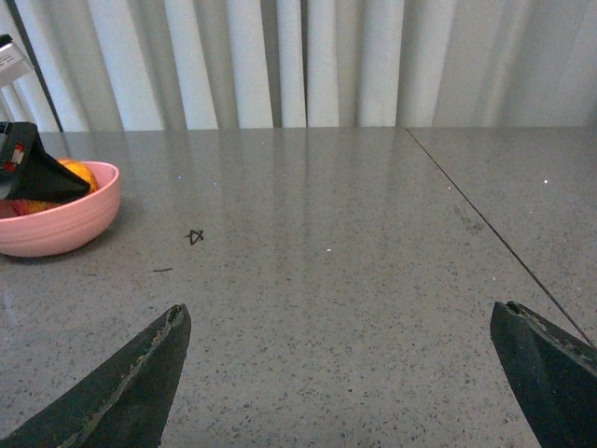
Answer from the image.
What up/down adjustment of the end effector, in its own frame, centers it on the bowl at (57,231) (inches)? 3.2 in down
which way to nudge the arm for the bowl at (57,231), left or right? Left
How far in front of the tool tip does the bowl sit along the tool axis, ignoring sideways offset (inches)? Around 7.2 in
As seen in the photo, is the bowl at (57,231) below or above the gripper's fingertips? Above
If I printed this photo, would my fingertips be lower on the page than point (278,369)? No
